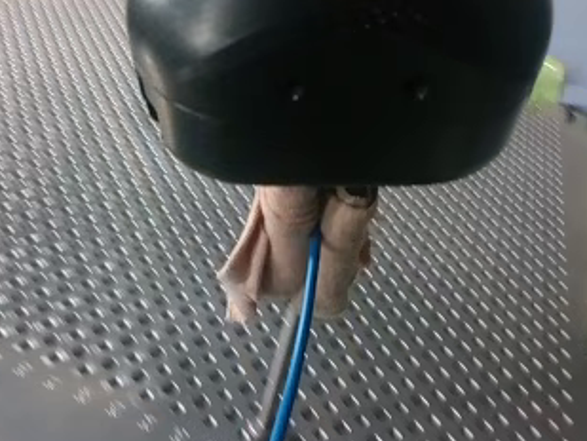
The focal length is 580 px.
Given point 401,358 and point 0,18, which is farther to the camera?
point 0,18

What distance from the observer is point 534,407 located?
0.37m

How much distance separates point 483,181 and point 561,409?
0.893 ft

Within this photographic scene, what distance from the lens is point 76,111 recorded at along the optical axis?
0.56 m

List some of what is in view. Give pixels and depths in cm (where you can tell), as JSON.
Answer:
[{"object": "cable", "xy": [297, 356]}, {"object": "table", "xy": [8, 185], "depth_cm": 45.3}]

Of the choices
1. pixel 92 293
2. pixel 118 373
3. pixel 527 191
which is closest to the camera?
pixel 118 373

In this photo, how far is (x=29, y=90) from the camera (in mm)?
580

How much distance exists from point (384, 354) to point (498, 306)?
11.3 centimetres

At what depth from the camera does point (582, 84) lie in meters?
0.82

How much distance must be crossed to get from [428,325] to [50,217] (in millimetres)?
290

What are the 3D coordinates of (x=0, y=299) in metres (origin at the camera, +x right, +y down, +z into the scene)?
(-0.186, 0.050, 0.362)

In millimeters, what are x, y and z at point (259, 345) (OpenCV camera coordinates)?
(-22, 80, 368)

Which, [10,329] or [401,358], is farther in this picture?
[401,358]

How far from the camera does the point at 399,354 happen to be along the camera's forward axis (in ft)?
1.25

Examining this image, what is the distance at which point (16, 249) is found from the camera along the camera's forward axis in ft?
1.30

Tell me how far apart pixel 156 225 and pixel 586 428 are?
0.33 meters

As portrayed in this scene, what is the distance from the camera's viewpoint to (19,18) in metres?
0.71

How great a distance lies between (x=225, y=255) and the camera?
1.415ft
